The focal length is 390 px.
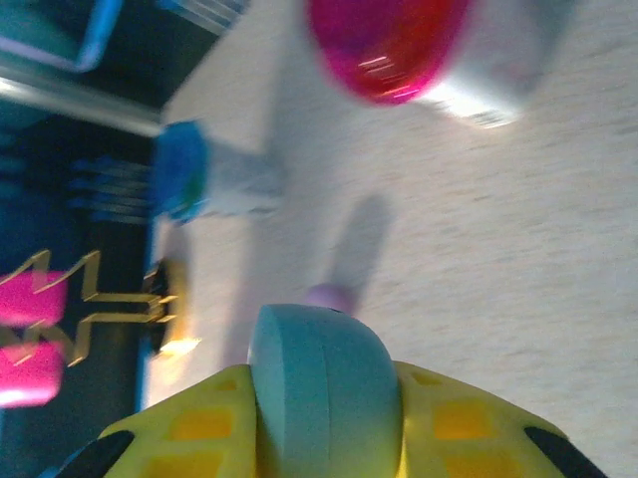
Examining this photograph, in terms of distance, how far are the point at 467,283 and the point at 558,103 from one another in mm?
109

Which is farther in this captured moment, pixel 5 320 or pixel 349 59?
pixel 5 320

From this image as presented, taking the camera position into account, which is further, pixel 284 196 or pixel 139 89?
pixel 139 89

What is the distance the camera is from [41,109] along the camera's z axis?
2.314 ft

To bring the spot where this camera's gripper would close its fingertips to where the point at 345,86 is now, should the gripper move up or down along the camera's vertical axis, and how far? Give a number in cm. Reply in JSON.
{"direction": "up", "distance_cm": 10.9}

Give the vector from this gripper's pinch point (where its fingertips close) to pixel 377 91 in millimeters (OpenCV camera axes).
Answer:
(23, -101, 76)

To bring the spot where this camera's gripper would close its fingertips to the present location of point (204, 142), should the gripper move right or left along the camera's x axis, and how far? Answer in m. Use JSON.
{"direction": "left", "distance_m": 0.100}

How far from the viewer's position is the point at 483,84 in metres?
0.18

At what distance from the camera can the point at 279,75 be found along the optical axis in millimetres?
436

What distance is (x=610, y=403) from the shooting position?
0.17 metres

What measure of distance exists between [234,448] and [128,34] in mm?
688

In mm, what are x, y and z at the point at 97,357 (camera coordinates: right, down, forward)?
(-408, 208, 706)

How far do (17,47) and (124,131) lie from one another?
0.688 ft

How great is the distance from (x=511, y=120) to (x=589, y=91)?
0.125 ft

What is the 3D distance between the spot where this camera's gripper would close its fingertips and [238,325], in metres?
0.37

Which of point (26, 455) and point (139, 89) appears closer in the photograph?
point (26, 455)

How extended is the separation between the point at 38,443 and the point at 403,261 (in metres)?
0.71

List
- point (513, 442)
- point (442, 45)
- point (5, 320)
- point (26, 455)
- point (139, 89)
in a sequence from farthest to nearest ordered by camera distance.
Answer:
1. point (139, 89)
2. point (26, 455)
3. point (5, 320)
4. point (442, 45)
5. point (513, 442)

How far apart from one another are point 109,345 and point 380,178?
0.65m

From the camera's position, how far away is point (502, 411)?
0.229 feet

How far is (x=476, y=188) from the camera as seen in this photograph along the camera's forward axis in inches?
9.27

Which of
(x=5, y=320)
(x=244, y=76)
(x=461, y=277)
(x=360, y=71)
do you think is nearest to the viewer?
(x=360, y=71)

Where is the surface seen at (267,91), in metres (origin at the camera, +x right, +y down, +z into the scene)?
(-0.061, -0.177, 0.453)

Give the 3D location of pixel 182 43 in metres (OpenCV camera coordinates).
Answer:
(-0.214, -0.311, 0.602)

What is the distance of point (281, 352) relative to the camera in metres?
0.07

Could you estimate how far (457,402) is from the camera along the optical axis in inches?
2.81

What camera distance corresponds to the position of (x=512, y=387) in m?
0.20
